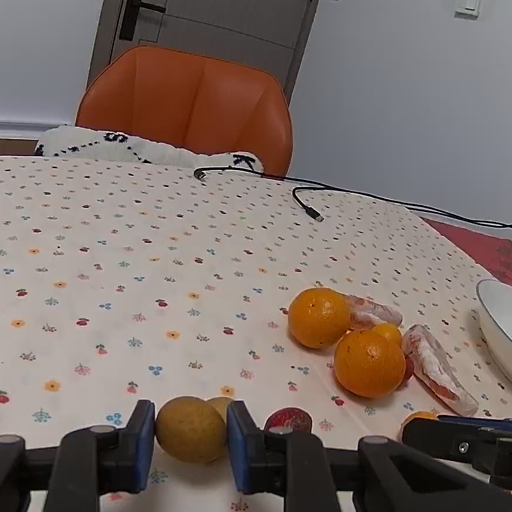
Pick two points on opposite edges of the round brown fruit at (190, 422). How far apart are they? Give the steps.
Physical size ≈ 2.4 cm
Opposite edges: (190, 396), (190, 462)
Size in the image = 462 − 396 = 66 px
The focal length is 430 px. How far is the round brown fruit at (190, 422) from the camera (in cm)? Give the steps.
Distance = focal length × physical size ÷ size in the image = 430 × 2.4 ÷ 66 = 15.6 cm
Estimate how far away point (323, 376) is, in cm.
24.9
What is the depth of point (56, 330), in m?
0.229
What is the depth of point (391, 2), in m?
1.129
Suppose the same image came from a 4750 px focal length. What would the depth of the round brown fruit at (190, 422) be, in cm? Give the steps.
Distance = focal length × physical size ÷ size in the image = 4750 × 2.4 ÷ 66 = 172.7 cm
